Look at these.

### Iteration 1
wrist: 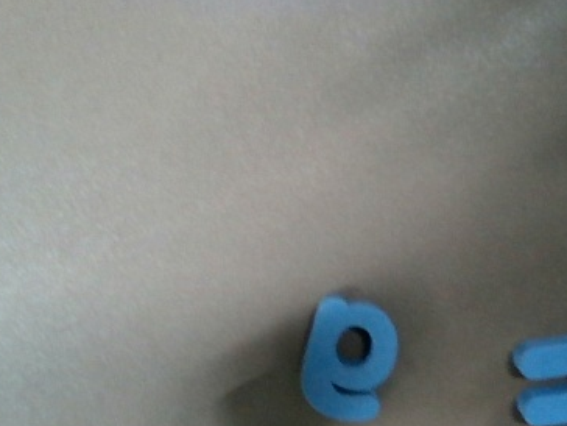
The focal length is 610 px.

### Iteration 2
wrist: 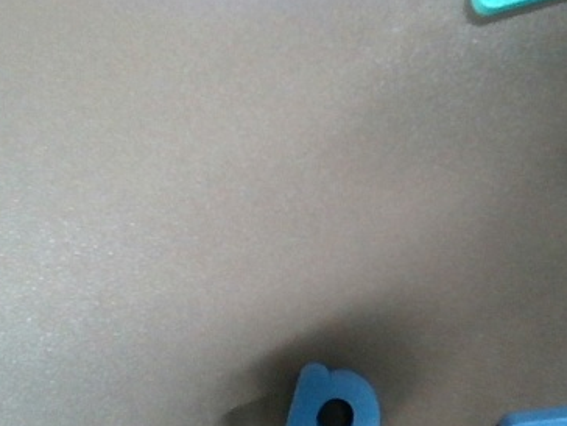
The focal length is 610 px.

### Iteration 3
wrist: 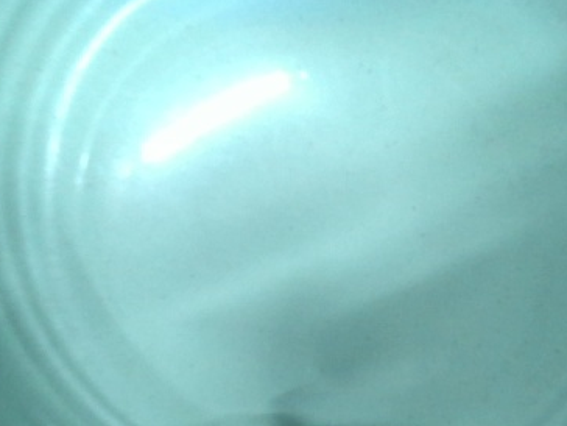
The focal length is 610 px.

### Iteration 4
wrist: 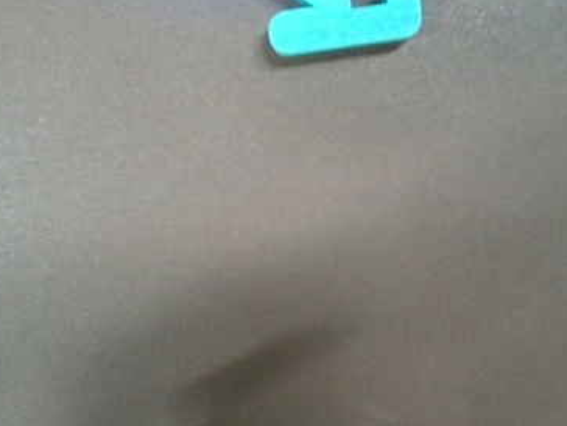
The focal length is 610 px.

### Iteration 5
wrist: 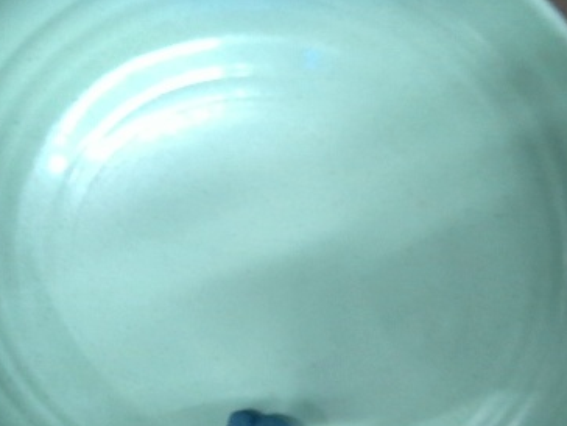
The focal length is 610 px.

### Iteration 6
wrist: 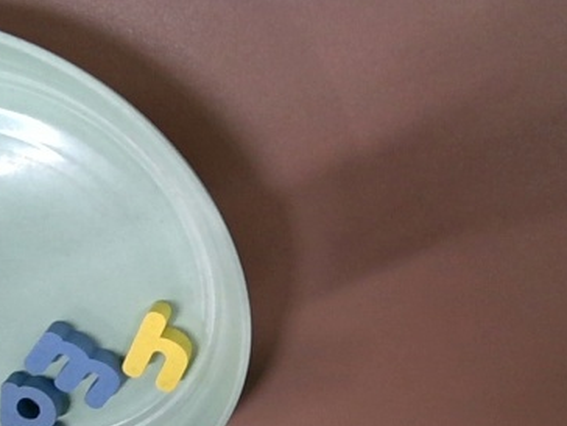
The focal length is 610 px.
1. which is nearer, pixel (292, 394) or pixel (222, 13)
Pixel (222, 13).
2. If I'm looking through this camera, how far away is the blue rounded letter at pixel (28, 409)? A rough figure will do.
About 26 cm.
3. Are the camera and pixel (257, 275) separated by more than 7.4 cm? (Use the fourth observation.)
Yes.
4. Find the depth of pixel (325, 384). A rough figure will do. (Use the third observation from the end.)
About 16 cm.
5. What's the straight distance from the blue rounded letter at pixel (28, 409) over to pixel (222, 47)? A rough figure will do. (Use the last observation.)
About 17 cm.
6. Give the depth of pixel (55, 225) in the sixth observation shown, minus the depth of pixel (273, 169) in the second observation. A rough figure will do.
7 cm.
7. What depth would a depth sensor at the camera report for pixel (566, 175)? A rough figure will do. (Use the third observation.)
About 14 cm.
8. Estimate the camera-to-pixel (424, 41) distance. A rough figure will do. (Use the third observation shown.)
About 13 cm.
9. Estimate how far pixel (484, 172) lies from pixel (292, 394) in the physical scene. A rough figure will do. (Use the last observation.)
About 12 cm.
